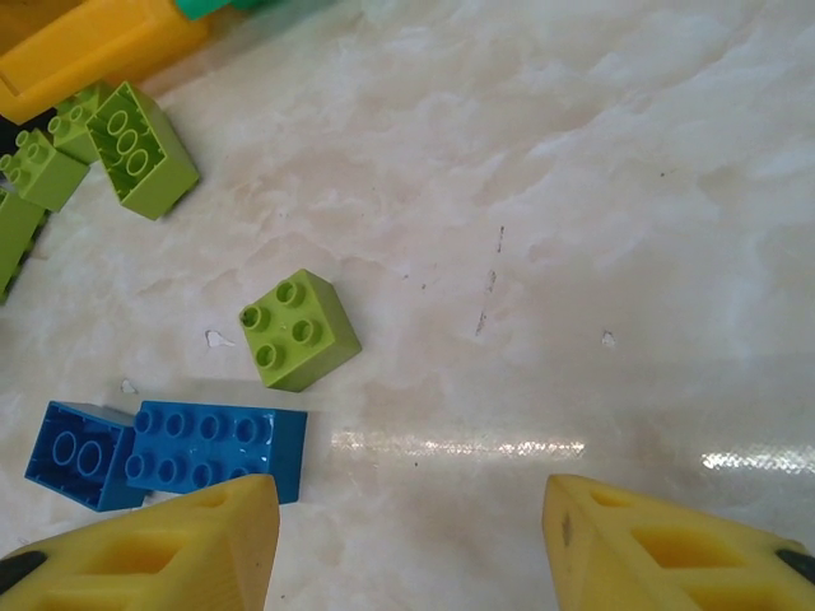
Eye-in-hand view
Q1. Picture a shutter sliding up over the image from the bottom. Which gets covered first: the green brick at (301, 336) or the blue building block at (191, 446)?
A1. the blue building block

Q2. Hand placement for shoving the blue building block at (191, 446) away from the gripper: right or left side of it, from the camera's view?
A2. right

